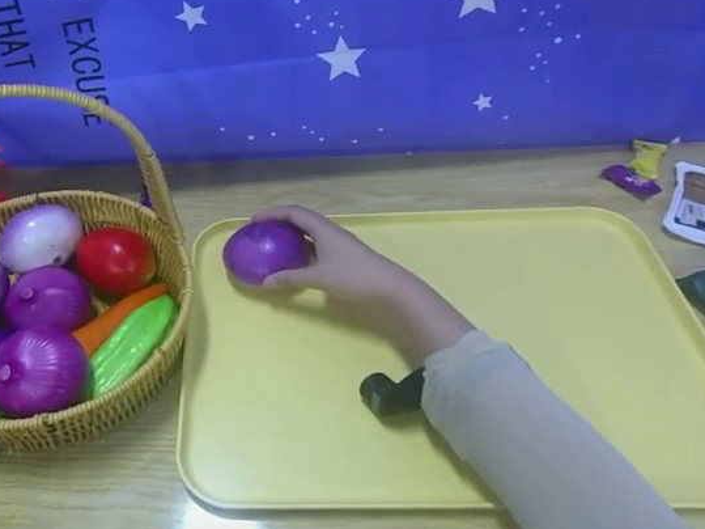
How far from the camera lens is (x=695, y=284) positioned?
2.086ft

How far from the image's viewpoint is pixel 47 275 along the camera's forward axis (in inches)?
20.23

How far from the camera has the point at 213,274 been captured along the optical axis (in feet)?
1.992

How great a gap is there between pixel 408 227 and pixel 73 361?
363 mm

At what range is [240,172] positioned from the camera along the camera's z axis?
738 mm

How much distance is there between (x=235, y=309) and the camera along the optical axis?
23.21 inches

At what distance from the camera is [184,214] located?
67.1 cm

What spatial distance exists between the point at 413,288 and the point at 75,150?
0.371m

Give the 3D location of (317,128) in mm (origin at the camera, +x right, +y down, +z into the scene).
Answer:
(-36, -156, 658)

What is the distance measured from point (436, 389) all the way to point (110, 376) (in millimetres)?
238

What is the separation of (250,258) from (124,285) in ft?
0.386

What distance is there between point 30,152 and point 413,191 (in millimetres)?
417

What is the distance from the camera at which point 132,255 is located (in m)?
0.562

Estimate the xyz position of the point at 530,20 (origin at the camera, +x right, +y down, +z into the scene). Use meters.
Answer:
(0.165, -0.256, 0.624)

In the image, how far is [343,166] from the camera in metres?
0.770

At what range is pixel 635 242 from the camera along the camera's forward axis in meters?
0.673

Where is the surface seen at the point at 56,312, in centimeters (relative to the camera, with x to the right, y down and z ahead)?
(-24.9, 4.7, 51.7)
